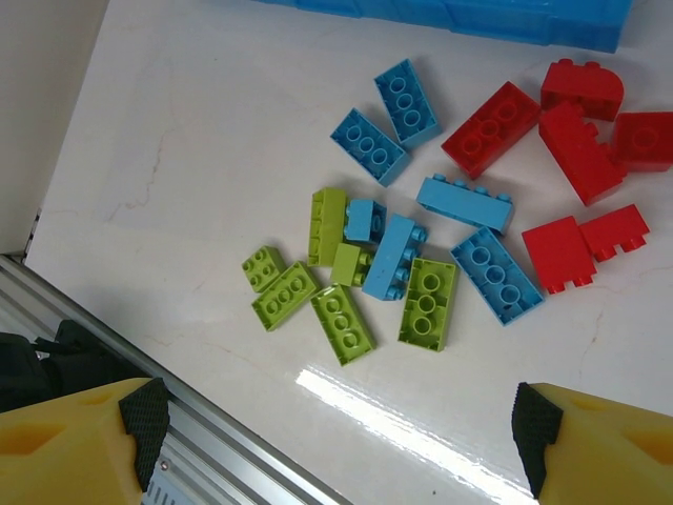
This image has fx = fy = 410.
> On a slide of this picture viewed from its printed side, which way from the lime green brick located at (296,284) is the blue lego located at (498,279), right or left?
right
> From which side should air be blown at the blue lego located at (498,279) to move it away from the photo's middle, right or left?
left
